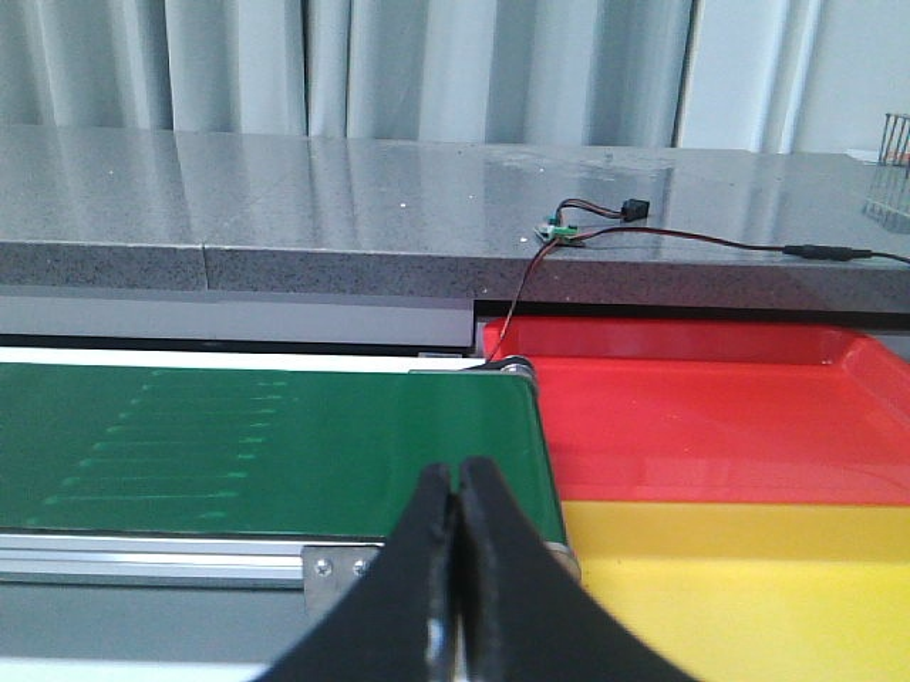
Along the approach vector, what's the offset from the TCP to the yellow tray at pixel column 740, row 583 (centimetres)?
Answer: 19.7
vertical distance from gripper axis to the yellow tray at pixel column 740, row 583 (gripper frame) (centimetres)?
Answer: 18.1 down
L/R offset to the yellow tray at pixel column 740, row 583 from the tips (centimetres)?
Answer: 14.4 right
